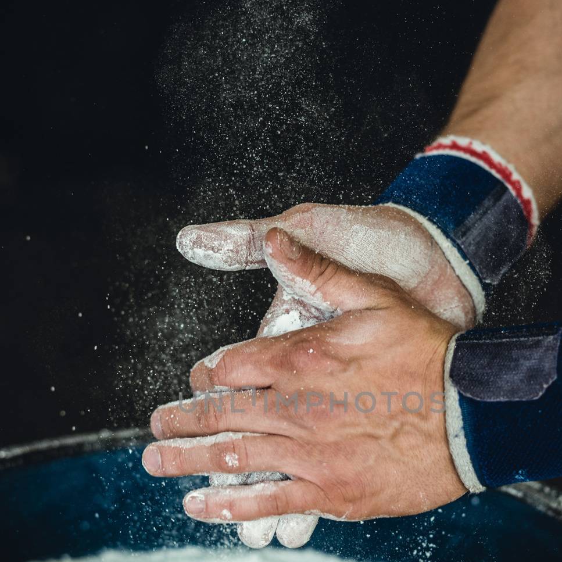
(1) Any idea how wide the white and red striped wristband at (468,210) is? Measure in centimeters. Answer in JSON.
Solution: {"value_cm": 8.3}
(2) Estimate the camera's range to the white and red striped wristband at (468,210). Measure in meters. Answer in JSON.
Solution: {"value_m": 0.656}
